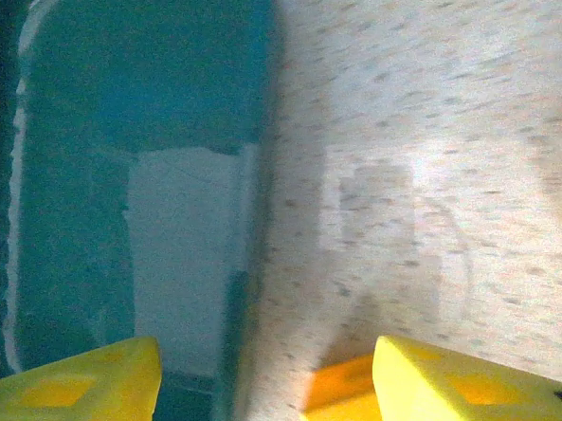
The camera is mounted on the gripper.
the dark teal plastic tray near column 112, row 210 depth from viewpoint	176 millimeters
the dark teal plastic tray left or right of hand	left
